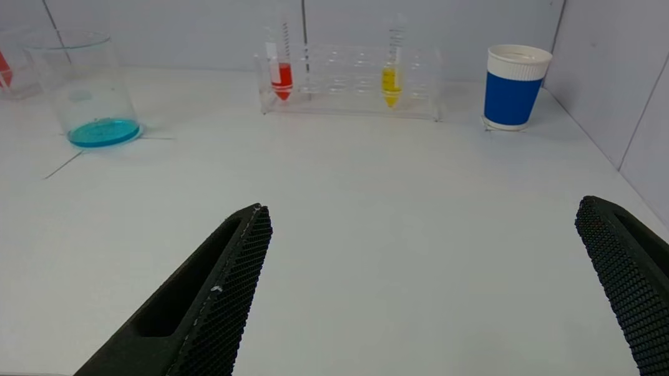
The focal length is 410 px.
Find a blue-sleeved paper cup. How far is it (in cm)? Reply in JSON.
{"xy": [518, 63], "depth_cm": 46.6}
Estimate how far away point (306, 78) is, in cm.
53.5
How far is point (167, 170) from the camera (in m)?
0.409
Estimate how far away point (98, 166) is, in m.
0.410
